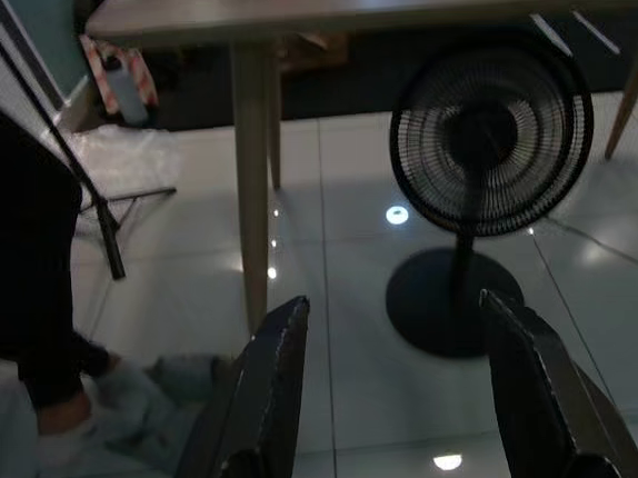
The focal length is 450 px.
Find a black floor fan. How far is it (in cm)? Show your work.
Position in the image: (492, 125)
Opposite edges: (391, 152), (538, 218)
Span in pixels = √((538 − 391)² + (218 − 152)²) = 161 px
Physical span ≈ 27.0 cm
Depth = focal length × physical span / span in pixels = 450 × 27.0 / 161 = 75.5 cm
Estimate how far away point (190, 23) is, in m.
0.438
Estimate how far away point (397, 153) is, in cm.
73.1
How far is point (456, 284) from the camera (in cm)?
101.6
